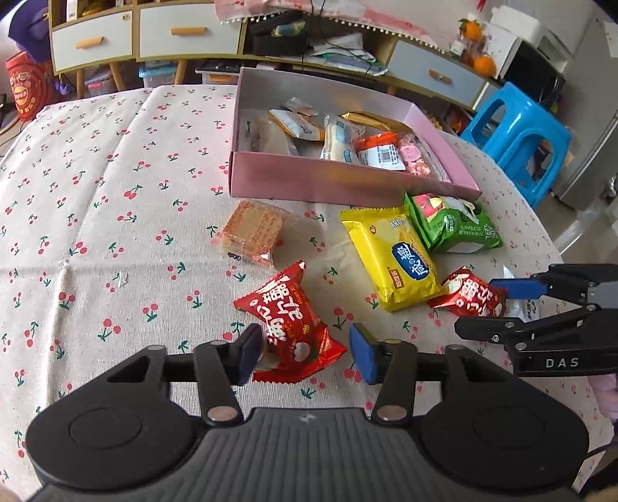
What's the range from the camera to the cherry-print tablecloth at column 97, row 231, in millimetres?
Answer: Roughly 179 millimetres.
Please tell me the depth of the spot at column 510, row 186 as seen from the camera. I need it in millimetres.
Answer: About 398 millimetres.
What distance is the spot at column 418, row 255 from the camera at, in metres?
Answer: I'd say 0.21 metres.
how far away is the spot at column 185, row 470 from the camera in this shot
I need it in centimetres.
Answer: About 4 centimetres.
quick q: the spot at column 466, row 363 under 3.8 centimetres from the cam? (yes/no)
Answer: No.
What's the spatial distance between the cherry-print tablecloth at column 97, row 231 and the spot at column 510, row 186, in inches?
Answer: Around 23 inches, point to point.
